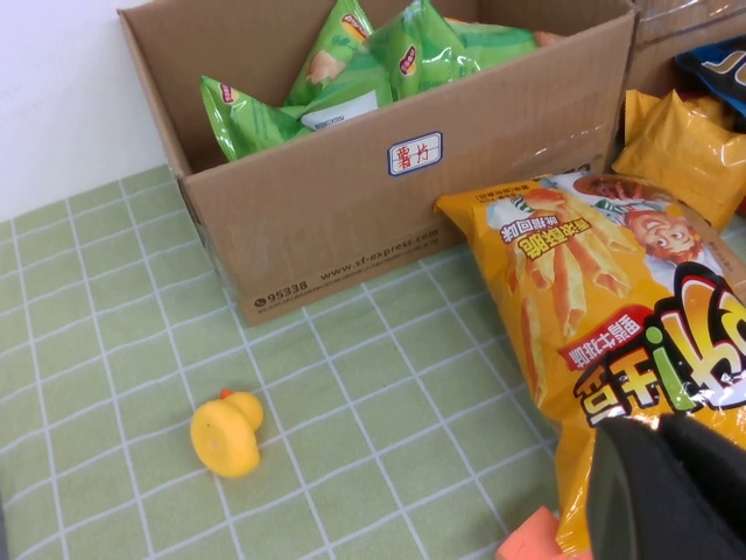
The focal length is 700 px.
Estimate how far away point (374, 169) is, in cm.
44.4
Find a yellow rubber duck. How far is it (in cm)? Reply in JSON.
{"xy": [226, 422], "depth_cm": 42.6}
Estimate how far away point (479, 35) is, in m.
0.473
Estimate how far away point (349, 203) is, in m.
0.459
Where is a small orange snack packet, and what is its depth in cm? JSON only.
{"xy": [614, 286], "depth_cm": 39.9}
